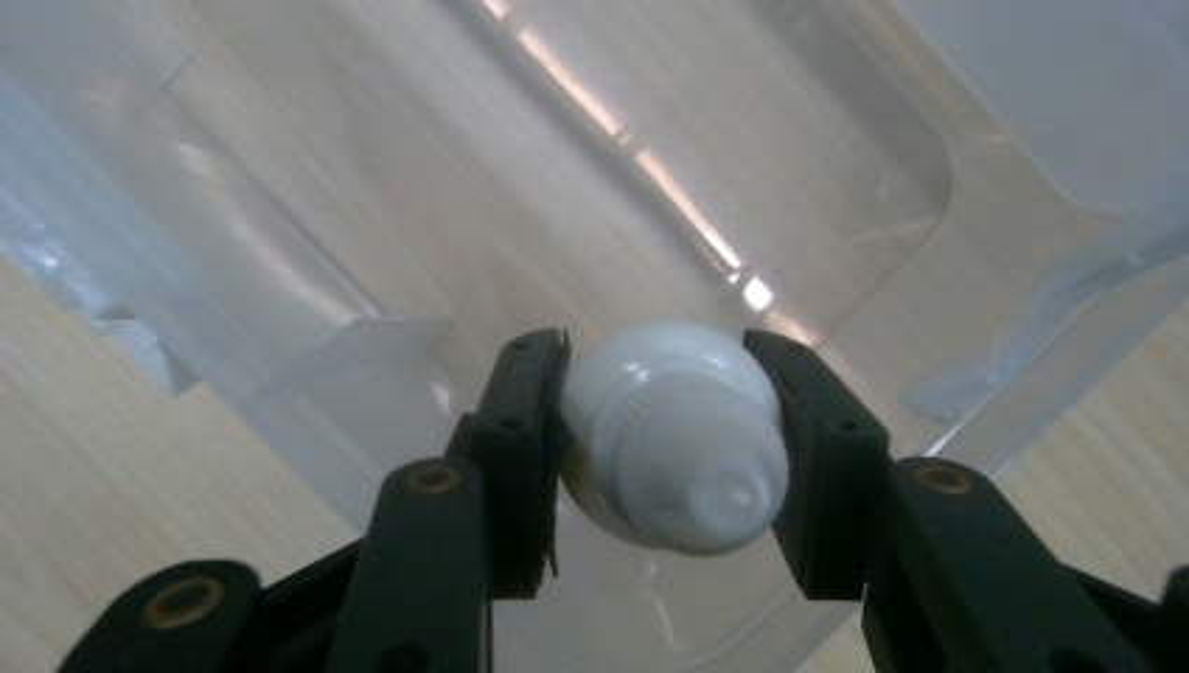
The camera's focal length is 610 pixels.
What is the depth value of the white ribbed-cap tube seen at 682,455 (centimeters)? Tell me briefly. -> Along the camera's viewing axis, the white ribbed-cap tube seen at 682,455 is 7cm out.
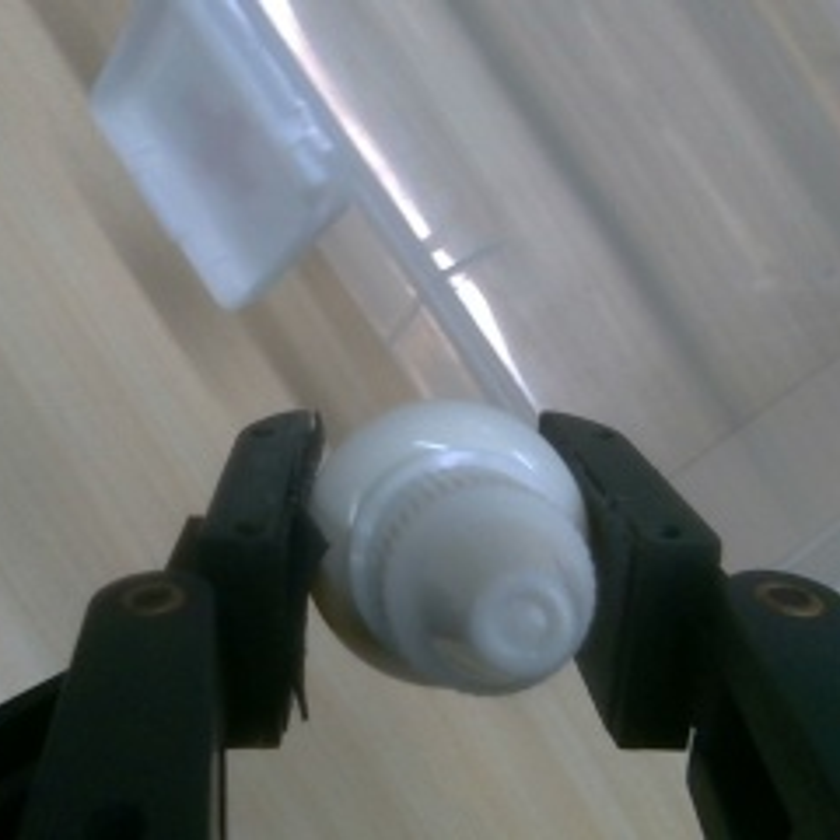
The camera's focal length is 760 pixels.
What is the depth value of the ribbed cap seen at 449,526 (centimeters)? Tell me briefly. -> Along the camera's viewing axis, the ribbed cap seen at 449,526 is 7cm out.
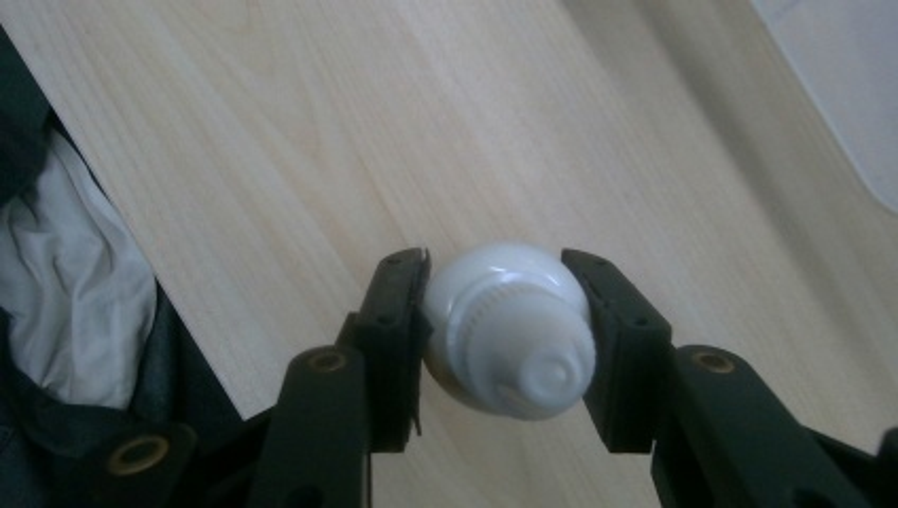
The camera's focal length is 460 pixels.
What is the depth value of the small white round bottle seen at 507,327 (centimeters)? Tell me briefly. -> Along the camera's viewing axis, the small white round bottle seen at 507,327 is 7cm out.
